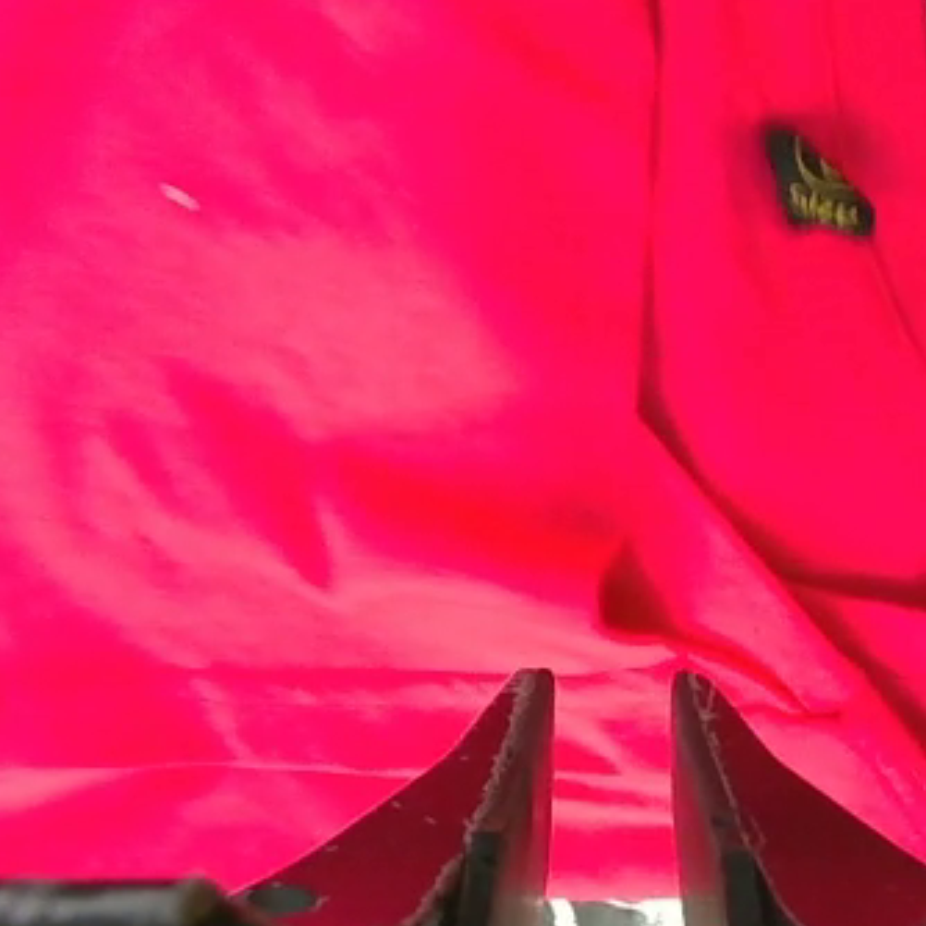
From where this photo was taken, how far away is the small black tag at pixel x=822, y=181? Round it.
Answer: ~16 cm
